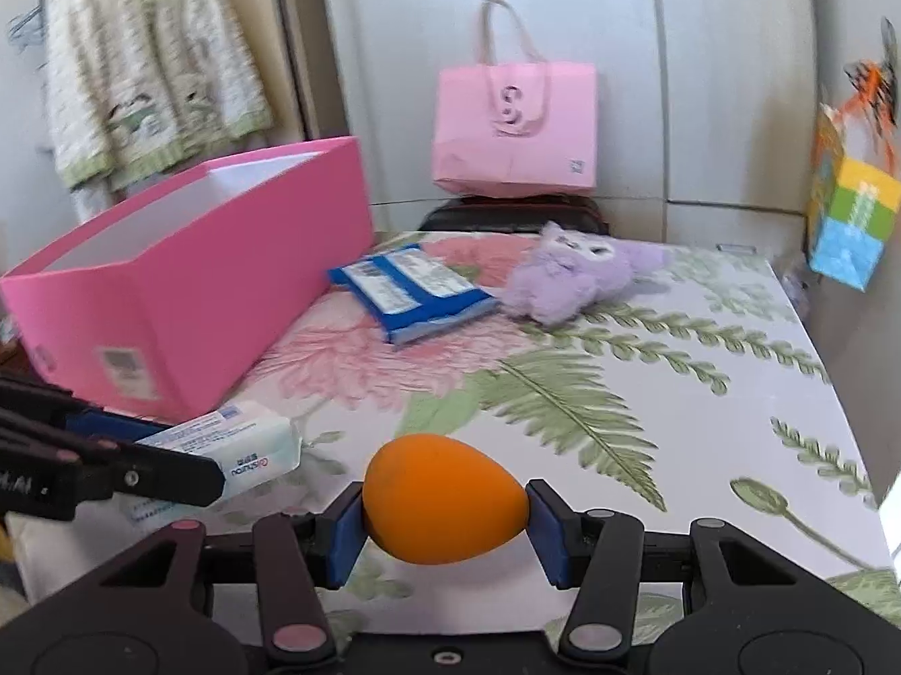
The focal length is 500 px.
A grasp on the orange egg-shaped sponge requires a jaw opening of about 43 millimeters.
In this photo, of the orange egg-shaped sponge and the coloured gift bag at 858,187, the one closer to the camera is the orange egg-shaped sponge.
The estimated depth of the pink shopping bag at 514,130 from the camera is 853 millimeters.
